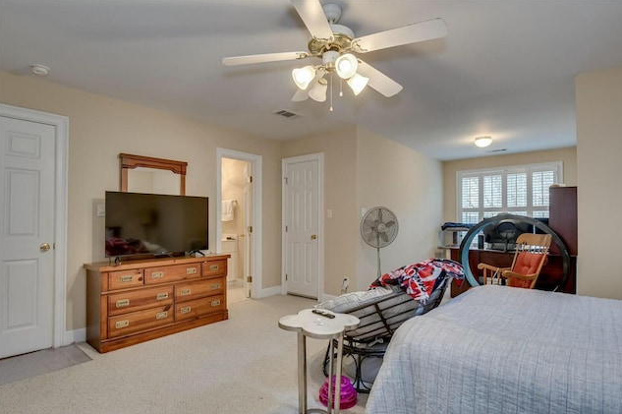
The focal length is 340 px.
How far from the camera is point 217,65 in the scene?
2.66m

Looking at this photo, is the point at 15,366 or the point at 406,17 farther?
the point at 15,366

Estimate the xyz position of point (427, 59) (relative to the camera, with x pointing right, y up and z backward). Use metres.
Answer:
(0.89, 1.12, -2.59)

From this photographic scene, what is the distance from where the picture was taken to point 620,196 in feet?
8.79

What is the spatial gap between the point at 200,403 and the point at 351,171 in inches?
125

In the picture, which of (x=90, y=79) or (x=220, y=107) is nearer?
(x=90, y=79)

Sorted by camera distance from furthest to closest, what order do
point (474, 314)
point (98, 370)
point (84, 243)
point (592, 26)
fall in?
point (84, 243)
point (98, 370)
point (592, 26)
point (474, 314)

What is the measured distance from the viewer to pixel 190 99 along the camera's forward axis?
3.41 m

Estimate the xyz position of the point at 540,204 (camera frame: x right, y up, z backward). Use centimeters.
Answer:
(418, 5, -619)

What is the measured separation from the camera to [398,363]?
142 cm

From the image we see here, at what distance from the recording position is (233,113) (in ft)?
12.7

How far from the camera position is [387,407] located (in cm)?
137

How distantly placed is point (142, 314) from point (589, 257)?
391cm

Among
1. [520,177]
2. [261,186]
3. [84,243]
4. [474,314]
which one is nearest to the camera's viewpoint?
[474,314]

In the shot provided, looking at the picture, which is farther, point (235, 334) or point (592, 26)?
point (235, 334)

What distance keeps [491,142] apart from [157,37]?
4.87 metres

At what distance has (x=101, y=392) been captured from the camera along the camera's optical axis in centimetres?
226

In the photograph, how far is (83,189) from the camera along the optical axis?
3.23 metres

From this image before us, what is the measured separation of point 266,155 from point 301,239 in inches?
53.0

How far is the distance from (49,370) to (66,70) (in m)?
2.37

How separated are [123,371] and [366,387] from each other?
71.2 inches

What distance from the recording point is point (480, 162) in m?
6.88

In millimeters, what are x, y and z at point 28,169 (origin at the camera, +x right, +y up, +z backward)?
(-2433, 322, -2943)
